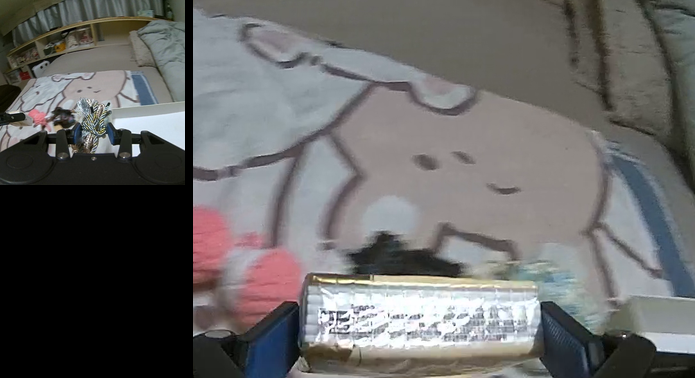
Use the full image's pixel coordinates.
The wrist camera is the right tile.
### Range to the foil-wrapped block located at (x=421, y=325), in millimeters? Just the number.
125

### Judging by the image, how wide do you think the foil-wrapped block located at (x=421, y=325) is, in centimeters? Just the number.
2.8

